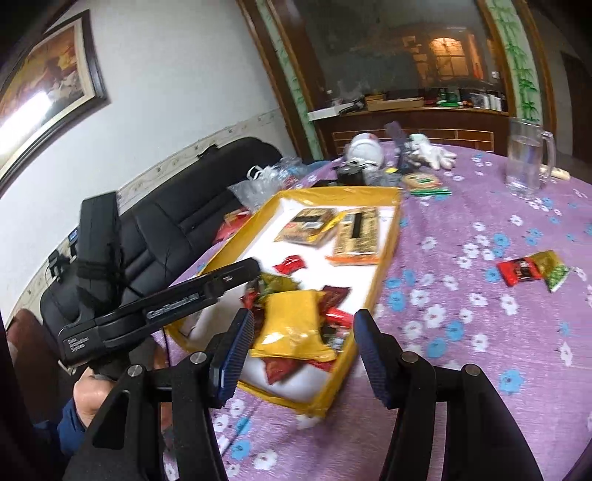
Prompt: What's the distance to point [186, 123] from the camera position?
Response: roughly 1.166 meters

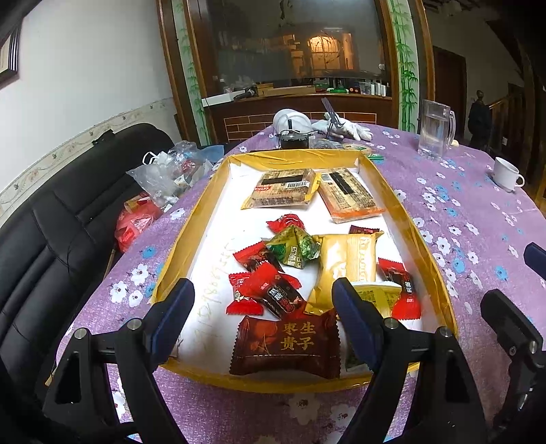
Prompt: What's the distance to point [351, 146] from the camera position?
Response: roughly 0.418 meters

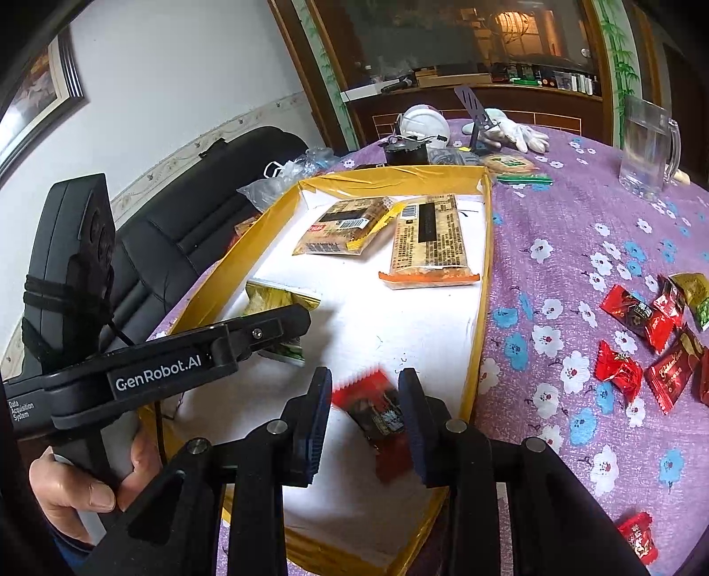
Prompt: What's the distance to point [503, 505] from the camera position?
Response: roughly 0.086 meters

